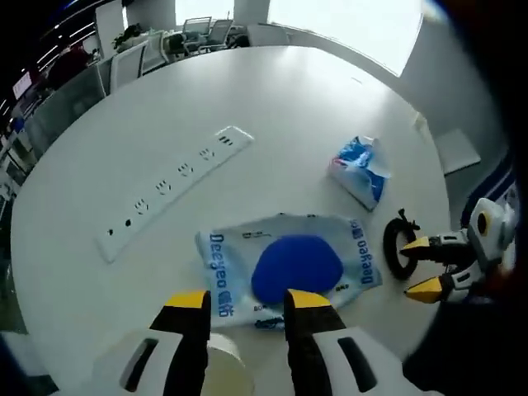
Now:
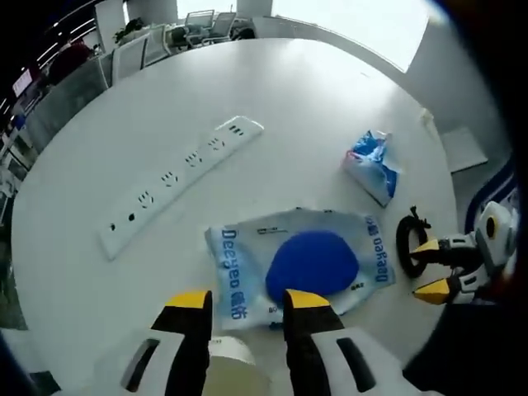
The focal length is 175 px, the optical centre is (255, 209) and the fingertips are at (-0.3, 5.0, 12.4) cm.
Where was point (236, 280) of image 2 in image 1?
[223, 280]
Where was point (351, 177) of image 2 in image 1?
[337, 183]
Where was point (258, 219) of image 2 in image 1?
[244, 223]
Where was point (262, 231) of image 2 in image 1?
[247, 235]
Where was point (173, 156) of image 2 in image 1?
[167, 165]
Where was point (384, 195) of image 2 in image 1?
[369, 199]
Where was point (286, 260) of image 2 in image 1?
[271, 262]
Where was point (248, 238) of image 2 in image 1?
[235, 241]
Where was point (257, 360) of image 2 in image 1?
[243, 356]
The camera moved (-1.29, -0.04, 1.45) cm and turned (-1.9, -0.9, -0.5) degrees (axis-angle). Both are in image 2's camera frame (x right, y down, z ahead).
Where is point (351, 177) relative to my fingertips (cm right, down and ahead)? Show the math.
Same point in image 1: (337, 183)
Lens distortion: too large to triangulate
Depth by eye ~ 23.8 cm
Right of the camera ~ 15.0 cm
Down from the camera ~ -5.0 cm
From the fingertips = (right, down, depth) - fingertips = (15.0, -5.0, 23.8) - (-0.3, 5.0, 12.4) = (15.3, -10.0, 11.4) cm
Between the fingers? no
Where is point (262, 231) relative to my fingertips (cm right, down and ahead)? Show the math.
Same point in image 1: (247, 235)
Lens distortion: too large to triangulate
Depth by eye ~ 18.2 cm
Right of the camera = (x - centre x) * depth / focal length = (262 - 255) * 18.2 / 175 = 0.7 cm
Down from the camera = (y - centre y) * depth / focal length = (231 - 209) * 18.2 / 175 = 2.3 cm
From the fingertips = (right, down, depth) - fingertips = (0.7, 2.3, 18.2) - (-0.3, 5.0, 12.4) = (1.0, -2.7, 5.8) cm
Between the fingers? no
